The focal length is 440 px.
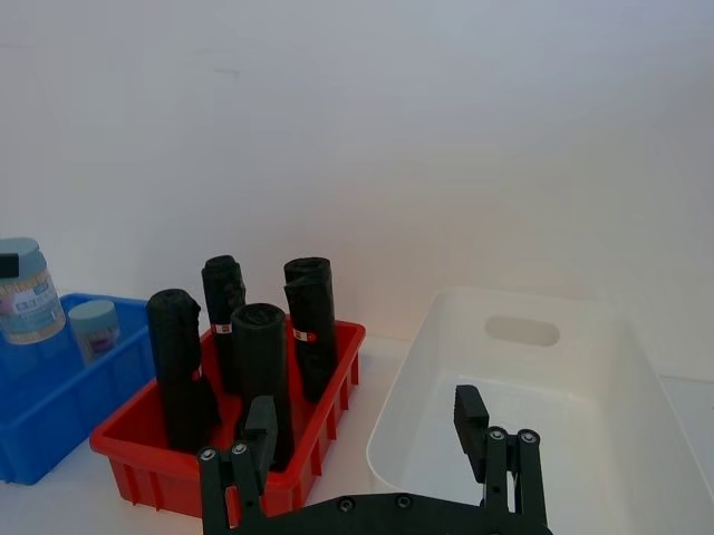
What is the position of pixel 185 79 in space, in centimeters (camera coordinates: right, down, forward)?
(-21.9, -24.4, 56.5)

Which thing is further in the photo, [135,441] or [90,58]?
[90,58]

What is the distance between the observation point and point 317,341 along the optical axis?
456 millimetres

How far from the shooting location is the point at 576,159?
47.4cm

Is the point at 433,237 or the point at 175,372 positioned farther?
the point at 433,237

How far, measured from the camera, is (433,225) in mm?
546

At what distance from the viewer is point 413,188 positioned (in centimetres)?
53.6

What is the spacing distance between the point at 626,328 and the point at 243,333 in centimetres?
35.8

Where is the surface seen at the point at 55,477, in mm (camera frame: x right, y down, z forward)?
(-275, 193, 400)

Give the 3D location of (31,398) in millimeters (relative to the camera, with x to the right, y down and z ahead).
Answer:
(-373, 151, 502)

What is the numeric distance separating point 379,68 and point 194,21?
0.241m

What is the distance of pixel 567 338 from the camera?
0.472 meters

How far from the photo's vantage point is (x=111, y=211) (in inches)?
26.54

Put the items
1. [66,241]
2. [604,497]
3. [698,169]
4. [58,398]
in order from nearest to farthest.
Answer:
[604,497] < [58,398] < [698,169] < [66,241]

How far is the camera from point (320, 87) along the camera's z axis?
20.55 inches

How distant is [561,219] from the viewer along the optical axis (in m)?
0.501

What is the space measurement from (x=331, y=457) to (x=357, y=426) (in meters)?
0.050

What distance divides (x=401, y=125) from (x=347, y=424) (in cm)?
34.2

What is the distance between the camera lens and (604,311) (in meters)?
0.449

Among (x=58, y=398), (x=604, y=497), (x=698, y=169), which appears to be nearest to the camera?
(x=604, y=497)

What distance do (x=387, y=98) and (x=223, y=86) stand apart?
21.3 centimetres

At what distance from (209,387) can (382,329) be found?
275 mm

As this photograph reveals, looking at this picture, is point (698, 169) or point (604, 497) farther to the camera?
point (698, 169)
